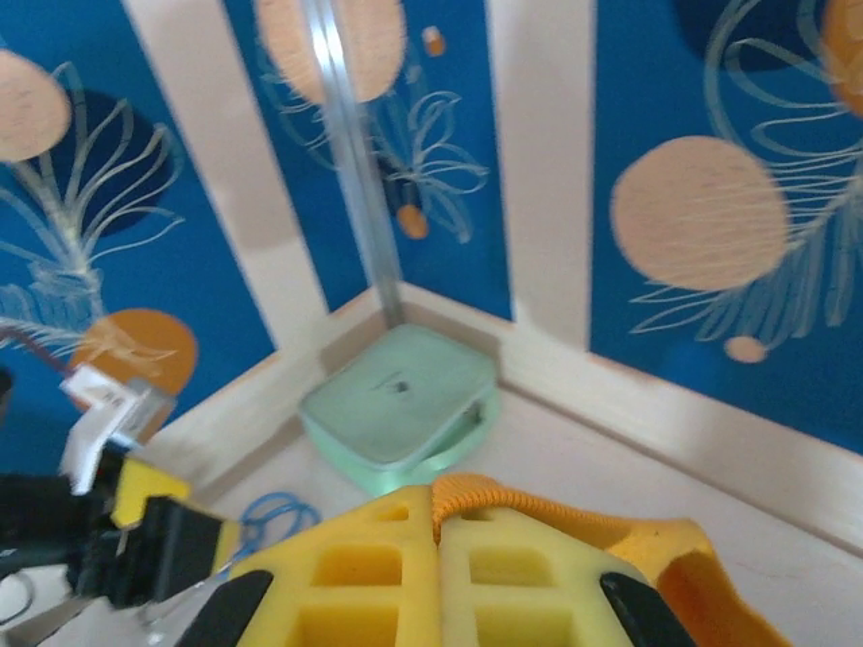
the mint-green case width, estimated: 27.6 cm
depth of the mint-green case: 77.0 cm
